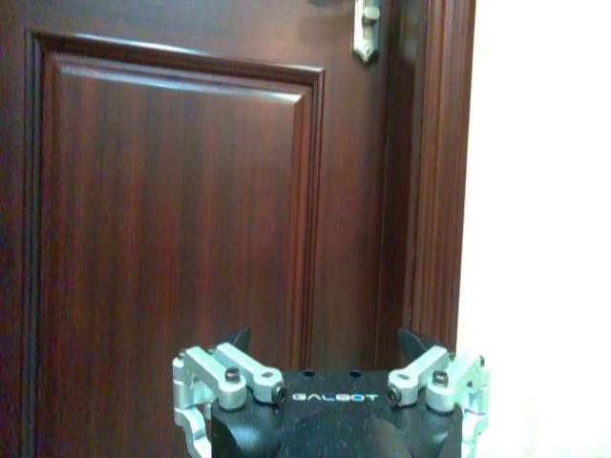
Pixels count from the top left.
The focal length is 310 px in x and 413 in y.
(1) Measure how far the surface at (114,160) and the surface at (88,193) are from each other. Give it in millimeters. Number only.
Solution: 54
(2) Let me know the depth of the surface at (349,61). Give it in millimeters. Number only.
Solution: 530
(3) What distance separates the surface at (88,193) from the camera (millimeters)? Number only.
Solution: 480
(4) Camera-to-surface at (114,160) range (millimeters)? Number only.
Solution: 484
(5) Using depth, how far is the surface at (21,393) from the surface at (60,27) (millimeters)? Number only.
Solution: 422
